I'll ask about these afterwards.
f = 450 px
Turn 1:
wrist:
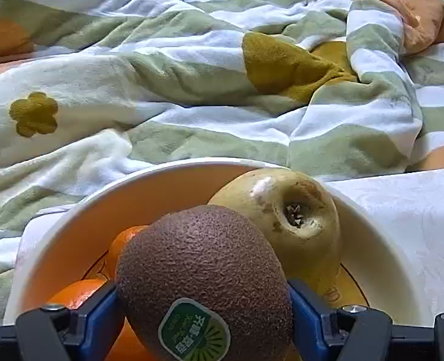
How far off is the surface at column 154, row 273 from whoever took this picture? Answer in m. 0.120
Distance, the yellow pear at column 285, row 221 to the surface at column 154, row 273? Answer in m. 0.084
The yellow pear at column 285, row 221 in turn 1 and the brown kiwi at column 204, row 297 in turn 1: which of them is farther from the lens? yellow pear
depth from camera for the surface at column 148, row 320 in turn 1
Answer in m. 0.119
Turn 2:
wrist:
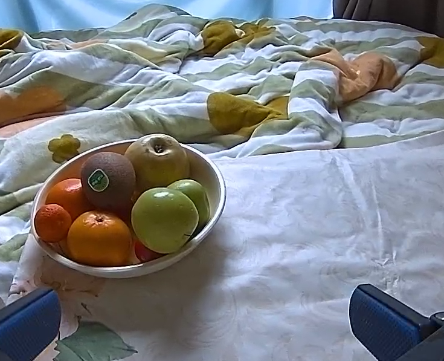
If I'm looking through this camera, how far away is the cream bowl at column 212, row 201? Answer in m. 0.443
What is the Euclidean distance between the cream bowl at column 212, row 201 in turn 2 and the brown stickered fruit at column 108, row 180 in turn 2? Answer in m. 0.105
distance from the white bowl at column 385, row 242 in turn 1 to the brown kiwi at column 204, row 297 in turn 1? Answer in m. 0.136
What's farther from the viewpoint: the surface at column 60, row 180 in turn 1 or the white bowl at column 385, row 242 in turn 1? surface at column 60, row 180 in turn 1
